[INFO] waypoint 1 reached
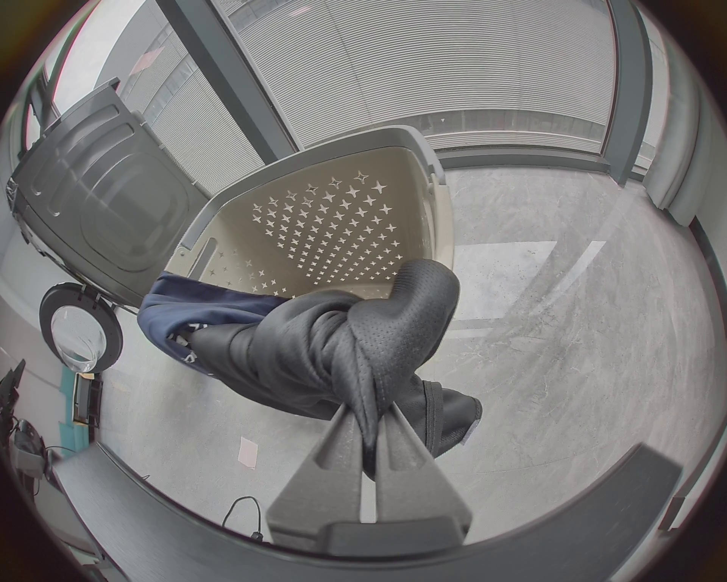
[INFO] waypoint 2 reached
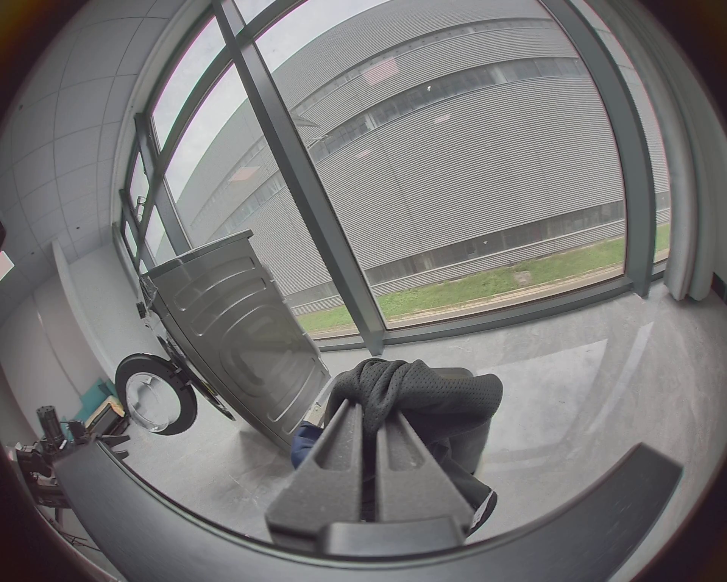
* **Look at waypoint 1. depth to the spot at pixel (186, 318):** 168 mm
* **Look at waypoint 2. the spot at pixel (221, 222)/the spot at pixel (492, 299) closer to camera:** the spot at pixel (492, 299)
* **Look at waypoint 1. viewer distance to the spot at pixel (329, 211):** 318 mm
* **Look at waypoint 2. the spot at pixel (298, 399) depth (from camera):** 684 mm
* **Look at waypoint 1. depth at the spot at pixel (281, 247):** 412 mm
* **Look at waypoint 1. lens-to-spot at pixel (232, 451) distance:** 408 mm
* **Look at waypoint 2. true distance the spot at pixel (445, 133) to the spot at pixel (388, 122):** 234 mm
